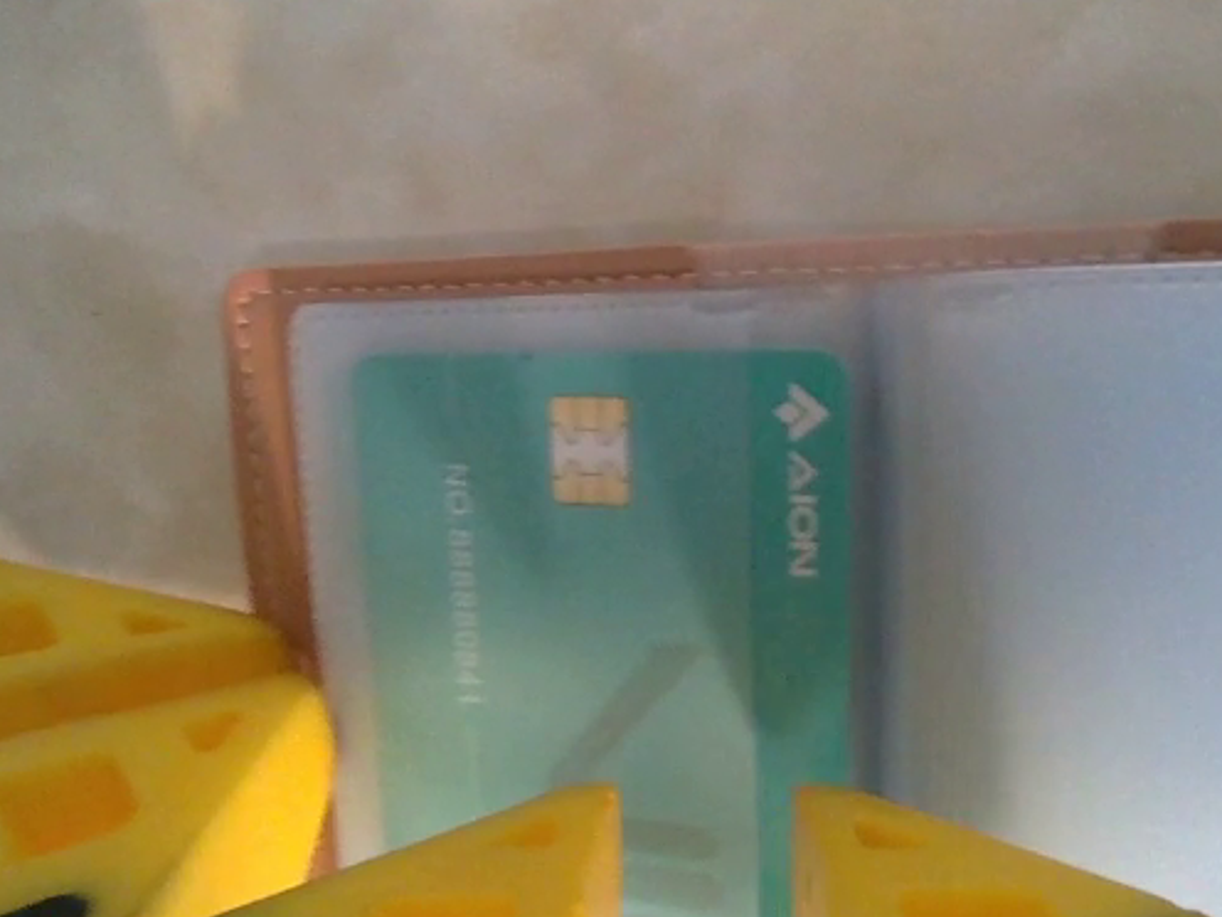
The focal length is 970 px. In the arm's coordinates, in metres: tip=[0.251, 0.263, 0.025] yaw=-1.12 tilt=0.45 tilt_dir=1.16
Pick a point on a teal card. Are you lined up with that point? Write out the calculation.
Teal card: at (627, 605)
Spot straight below the gripper: (730, 798)
Gap right in the picture ≈ -0.011 m
Gap up in the picture ≈ 0.020 m
Picture right, in the arm's axes = (cos(yaw), sin(yaw)) = (cos(-1.12), sin(-1.12)) = (0.436, -0.900)
Picture up, in the arm's axes = (-sin(yaw), cos(yaw)) = (0.900, 0.436)
Move = gap right · picture right + gap up · picture up = -0.011 · (0.436, -0.900) + 0.020 · (0.900, 0.436) = (0.013, 0.019) m
Goal = tip + move = (0.251, 0.263) + (0.013, 0.019) = (0.264, 0.282) m
Distance to move = √(0.013² + 0.019²) = 0.023 m
Lined up (within 0.02 m)? 0.023 ≥ 0.02, so no
